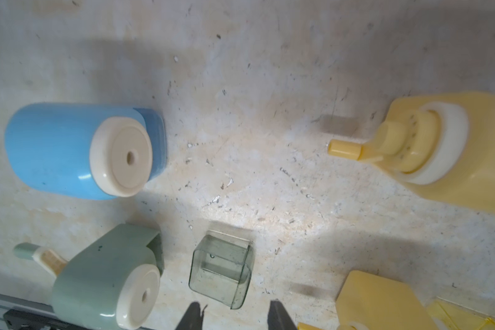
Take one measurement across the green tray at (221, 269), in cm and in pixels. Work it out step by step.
True size ≈ 6.3 cm
Opposite edges: (191, 262), (250, 277)
Size in the image = √((250 − 191)² + (277 − 262)²) = 61 px
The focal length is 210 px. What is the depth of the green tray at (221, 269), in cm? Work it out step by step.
Distance from the camera = focal length × true size ÷ size in the image = 210 × 6.3 ÷ 61 = 21.7 cm
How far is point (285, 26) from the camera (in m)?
0.147
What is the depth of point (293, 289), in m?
0.219
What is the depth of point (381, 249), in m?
0.186
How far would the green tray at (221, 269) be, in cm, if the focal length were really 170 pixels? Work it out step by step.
Distance from the camera = focal length × true size ÷ size in the image = 170 × 6.3 ÷ 61 = 17.6 cm
